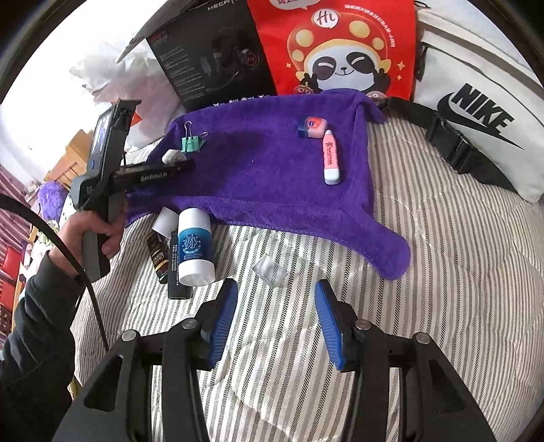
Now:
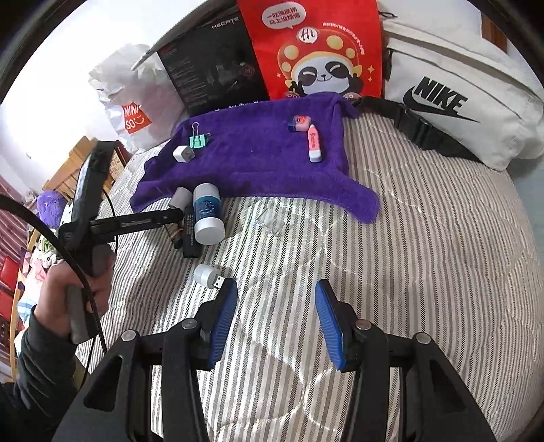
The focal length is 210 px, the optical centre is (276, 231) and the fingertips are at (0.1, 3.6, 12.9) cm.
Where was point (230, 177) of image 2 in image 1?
[224, 203]
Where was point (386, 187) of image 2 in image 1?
[417, 226]
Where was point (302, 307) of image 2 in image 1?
[302, 376]
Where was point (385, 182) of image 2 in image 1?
[415, 217]
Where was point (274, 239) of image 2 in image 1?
[275, 290]
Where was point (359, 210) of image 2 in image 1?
[384, 263]
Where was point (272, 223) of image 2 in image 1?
[273, 269]
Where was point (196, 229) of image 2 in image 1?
[179, 271]
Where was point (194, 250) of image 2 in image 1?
[180, 291]
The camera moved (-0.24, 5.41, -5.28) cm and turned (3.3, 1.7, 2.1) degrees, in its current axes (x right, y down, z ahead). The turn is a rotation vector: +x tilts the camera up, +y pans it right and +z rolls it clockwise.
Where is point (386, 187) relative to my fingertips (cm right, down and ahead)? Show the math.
Match in image 1: (417, 226)
Lens distortion: too large to triangulate
Depth: about 22.8 cm
Right of the camera: about 13.6 cm
Down from the camera: about -5.3 cm
Offset = (right, down, depth) - fingertips = (13.6, -5.3, 22.8) - (0.1, 3.6, 12.9) = (13.5, -8.9, 9.9) cm
Would closing now pinch that exact spot? no
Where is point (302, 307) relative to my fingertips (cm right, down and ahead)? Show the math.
Match in image 1: (302, 376)
Lens distortion: too large to triangulate
Depth: about 18.3 cm
Right of the camera: about 2.4 cm
Down from the camera: about 7.0 cm
Offset = (right, down, depth) - fingertips = (2.4, 7.0, 18.3) - (0.1, 3.6, 12.9) = (2.3, 3.4, 5.4) cm
Would closing now pinch that exact spot? no
